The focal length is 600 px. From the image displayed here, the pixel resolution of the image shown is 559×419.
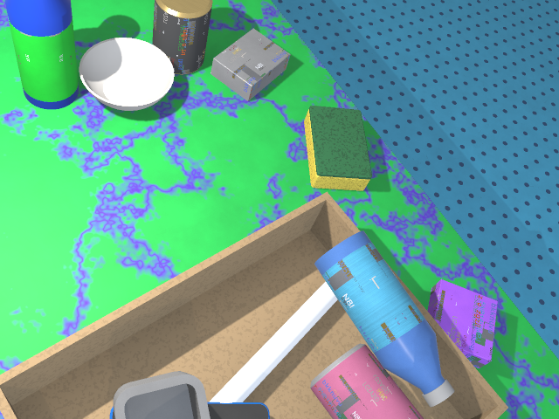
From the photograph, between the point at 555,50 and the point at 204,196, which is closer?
the point at 204,196

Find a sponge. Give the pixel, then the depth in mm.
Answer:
(336, 148), 799 mm

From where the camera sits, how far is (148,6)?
911 mm

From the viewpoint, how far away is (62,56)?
712mm

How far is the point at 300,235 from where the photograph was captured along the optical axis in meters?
0.755

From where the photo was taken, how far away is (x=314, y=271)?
2.404ft

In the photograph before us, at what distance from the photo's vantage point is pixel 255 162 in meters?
0.802

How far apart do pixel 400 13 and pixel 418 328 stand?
1.701 meters

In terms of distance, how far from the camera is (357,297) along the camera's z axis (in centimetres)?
61.0

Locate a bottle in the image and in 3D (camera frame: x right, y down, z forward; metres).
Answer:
[385, 314], at (0.105, 0.104, 0.600)

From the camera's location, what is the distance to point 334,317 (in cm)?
70.7

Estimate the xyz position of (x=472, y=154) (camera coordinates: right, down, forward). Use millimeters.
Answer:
(577, -163, 1805)

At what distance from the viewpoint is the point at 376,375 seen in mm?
604

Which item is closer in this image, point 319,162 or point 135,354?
point 135,354

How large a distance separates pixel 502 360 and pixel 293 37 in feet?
1.829

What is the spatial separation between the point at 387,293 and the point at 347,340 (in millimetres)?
115

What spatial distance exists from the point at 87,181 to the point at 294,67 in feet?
1.176

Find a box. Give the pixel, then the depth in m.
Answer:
[250,64], 0.849 m

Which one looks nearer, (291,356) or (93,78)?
(291,356)

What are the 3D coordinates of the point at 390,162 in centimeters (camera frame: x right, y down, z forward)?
(15.7, -6.6, 85.3)

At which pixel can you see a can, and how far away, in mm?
(182, 31), 783 mm
